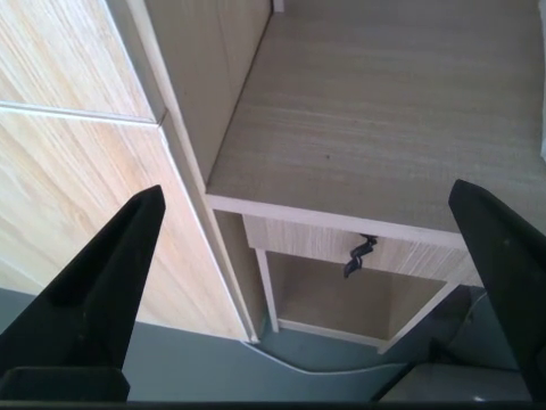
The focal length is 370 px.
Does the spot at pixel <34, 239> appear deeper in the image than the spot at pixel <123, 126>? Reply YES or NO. YES
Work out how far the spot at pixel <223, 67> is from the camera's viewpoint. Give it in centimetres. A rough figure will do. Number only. 38
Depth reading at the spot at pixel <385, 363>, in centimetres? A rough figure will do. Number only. 95
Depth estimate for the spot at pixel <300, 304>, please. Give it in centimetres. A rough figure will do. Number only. 91
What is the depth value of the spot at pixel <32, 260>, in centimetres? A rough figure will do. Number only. 64
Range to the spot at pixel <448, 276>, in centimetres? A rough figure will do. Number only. 46
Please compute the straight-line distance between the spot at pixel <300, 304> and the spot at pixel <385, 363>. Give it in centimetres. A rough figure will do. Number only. 28
